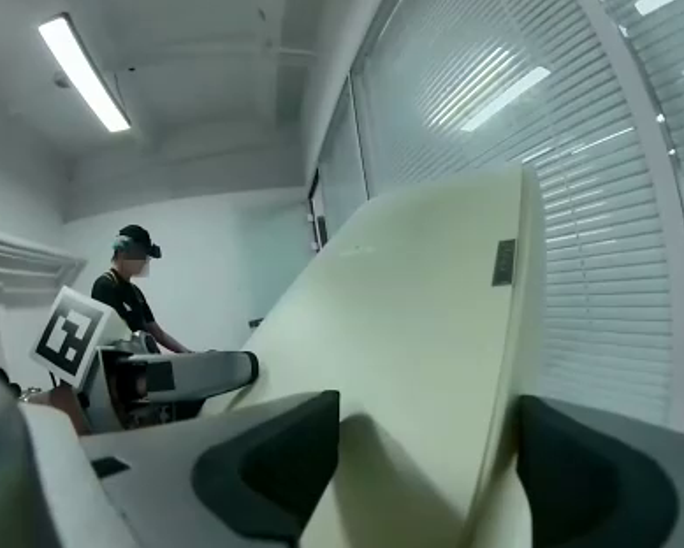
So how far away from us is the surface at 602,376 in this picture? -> 0.30 meters
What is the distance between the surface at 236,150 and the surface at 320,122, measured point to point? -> 1.58 meters
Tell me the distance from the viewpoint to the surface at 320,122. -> 1.96 meters
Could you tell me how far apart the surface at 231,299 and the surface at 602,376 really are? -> 3.08 meters
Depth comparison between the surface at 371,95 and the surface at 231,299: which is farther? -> The surface at 231,299
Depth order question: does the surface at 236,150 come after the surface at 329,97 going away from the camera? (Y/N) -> Y
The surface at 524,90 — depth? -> 0.36 meters
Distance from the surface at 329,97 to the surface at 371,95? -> 0.74 meters
